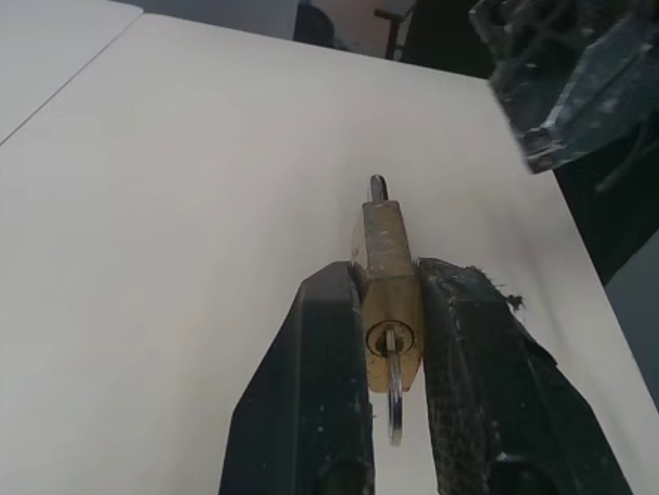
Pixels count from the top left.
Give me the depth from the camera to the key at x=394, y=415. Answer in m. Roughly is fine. 0.09
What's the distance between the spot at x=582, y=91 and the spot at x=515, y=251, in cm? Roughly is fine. 26
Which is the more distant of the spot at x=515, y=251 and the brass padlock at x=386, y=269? spot at x=515, y=251
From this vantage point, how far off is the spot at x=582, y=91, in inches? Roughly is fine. 5
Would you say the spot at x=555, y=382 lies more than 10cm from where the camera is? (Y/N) N
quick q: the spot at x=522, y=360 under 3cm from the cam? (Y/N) N
